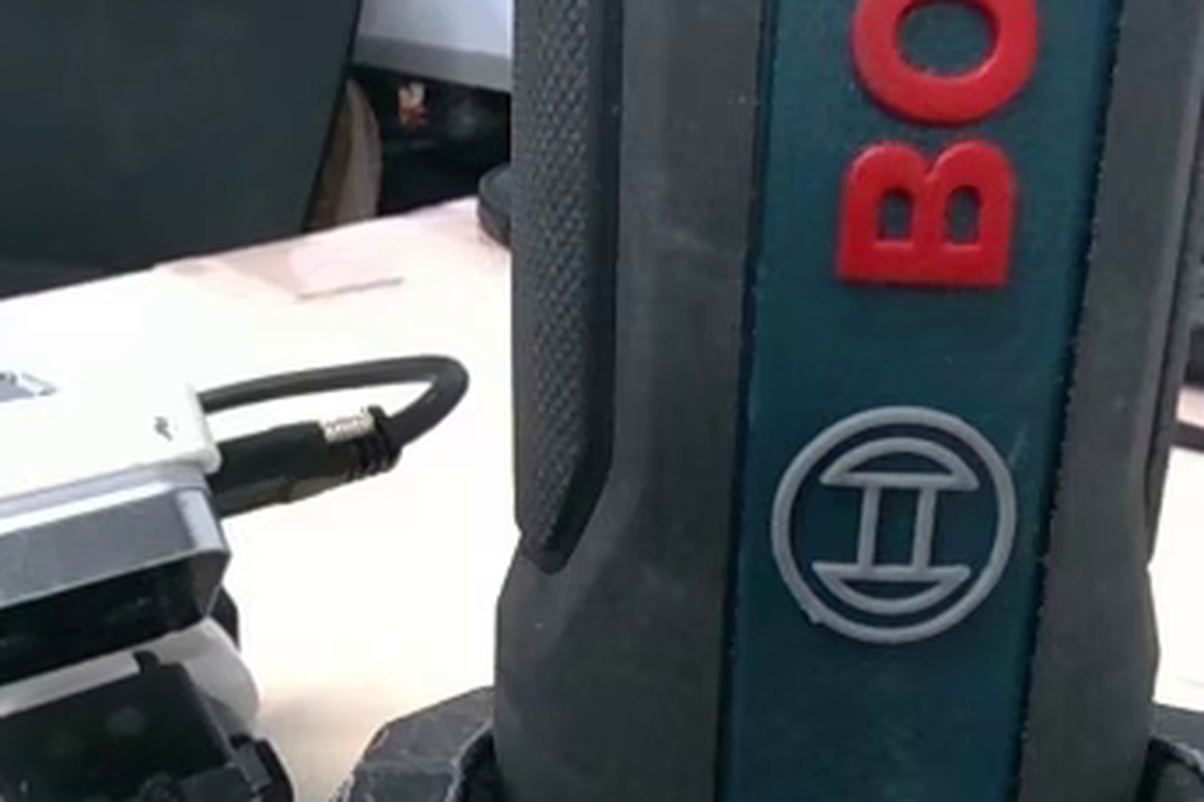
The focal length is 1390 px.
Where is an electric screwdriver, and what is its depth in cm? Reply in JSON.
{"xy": [876, 12], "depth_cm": 6.0}
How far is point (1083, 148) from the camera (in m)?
0.063
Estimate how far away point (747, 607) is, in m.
0.067
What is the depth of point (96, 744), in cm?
16.2
